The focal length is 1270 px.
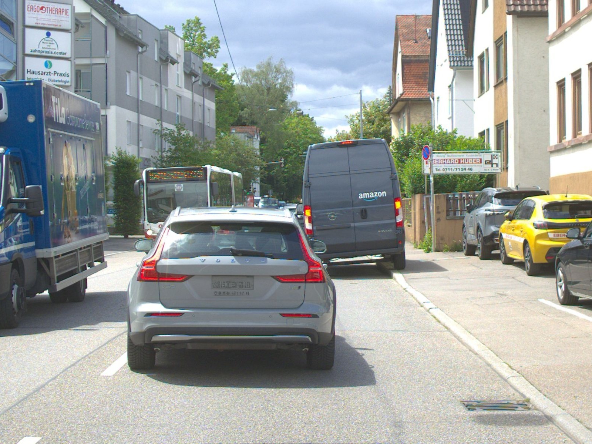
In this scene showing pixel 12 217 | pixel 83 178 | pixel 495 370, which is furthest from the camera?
pixel 83 178

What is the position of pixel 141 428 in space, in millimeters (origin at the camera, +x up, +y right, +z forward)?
(-1405, -1056, 8682)

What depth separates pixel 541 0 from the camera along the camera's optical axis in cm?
3915

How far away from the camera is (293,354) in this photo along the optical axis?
1115 centimetres

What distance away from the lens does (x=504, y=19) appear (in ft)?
142

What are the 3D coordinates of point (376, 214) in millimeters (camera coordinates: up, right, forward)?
(161, 1625, 25589)

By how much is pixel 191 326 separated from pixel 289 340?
2.65 ft

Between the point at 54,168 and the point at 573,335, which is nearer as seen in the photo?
the point at 573,335

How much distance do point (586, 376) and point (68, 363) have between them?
4783 mm

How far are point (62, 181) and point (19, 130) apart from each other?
896mm

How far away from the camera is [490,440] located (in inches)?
327

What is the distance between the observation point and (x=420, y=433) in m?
8.48

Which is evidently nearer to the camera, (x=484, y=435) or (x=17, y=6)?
(x=484, y=435)

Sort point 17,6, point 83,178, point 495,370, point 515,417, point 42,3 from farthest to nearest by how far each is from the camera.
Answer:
1. point 17,6
2. point 42,3
3. point 83,178
4. point 495,370
5. point 515,417

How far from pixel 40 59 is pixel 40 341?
3554 cm

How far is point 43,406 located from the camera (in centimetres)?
955

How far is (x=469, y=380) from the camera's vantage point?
11230 millimetres

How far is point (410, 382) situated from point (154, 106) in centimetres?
6791

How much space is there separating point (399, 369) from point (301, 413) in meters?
2.67

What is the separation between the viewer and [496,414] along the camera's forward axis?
941cm

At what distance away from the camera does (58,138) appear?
1721 cm

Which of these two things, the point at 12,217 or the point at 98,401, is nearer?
the point at 98,401

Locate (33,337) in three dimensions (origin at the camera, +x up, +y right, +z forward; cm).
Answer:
(-130, -299, 1443)
